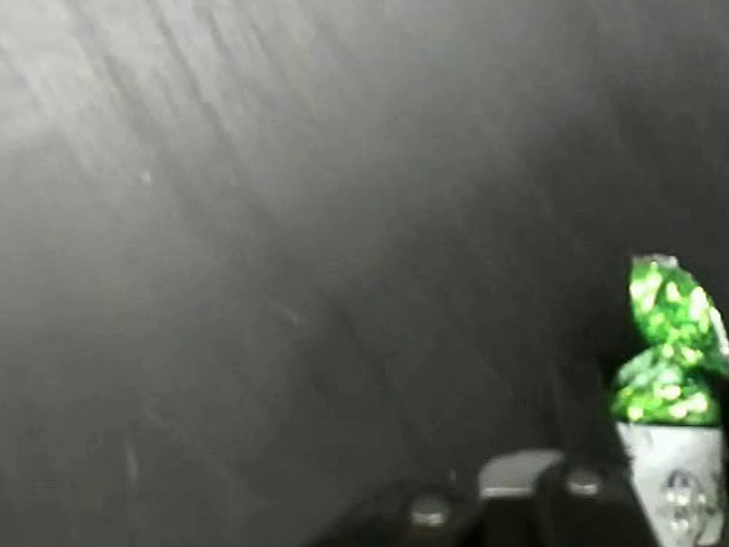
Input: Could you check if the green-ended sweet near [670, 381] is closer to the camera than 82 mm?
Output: No
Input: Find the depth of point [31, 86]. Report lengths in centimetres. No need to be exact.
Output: 19 cm, roughly.
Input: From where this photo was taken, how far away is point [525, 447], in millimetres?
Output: Its depth is about 187 mm.
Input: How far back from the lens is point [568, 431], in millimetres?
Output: Somewhere near 144 mm.
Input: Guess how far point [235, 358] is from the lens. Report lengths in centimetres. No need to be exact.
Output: It's 19 cm away.
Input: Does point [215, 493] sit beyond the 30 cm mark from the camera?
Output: No
